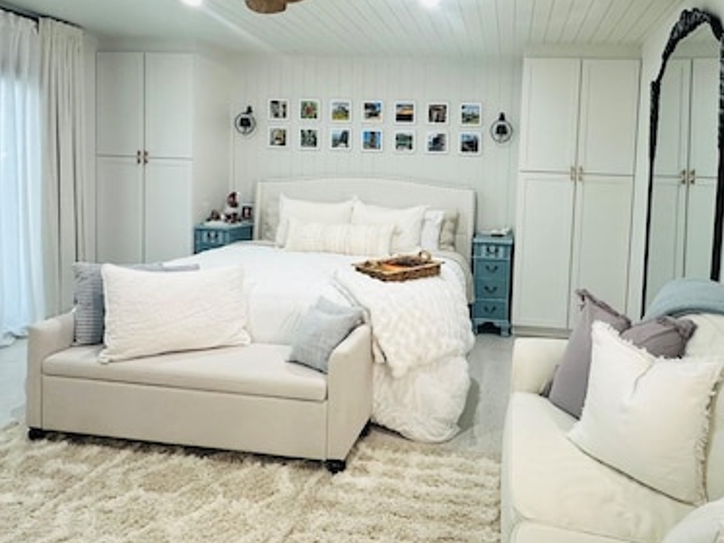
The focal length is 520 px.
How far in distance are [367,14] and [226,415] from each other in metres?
2.70

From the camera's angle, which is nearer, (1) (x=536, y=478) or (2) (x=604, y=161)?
(1) (x=536, y=478)

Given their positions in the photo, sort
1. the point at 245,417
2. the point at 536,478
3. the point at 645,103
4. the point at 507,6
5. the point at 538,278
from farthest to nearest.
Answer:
the point at 538,278, the point at 645,103, the point at 507,6, the point at 245,417, the point at 536,478

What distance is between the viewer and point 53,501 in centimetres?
245

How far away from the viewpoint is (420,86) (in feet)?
15.8

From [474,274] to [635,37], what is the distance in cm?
236

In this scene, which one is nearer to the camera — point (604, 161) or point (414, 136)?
point (604, 161)

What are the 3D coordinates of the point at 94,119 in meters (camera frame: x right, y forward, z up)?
(-2.34, 5.11, 1.42)

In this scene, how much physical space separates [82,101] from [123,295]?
2.88 m

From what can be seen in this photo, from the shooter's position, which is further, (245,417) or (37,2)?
(37,2)

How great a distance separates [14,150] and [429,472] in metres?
3.98

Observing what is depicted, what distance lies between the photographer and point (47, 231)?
15.7 ft

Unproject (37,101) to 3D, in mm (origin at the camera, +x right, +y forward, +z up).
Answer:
(-2484, 4544, 1385)

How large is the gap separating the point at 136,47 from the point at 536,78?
141 inches

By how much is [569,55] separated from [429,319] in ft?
8.80

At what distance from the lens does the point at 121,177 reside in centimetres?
519

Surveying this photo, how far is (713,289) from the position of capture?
5.96ft

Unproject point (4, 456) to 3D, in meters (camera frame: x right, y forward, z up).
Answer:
(-1.54, 2.81, -0.79)

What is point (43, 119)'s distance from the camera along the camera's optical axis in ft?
15.0

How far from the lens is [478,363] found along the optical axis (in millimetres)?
3842

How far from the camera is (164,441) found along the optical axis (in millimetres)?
2753

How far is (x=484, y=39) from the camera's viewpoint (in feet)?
12.9

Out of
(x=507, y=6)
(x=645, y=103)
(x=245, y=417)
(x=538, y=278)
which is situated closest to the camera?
(x=245, y=417)
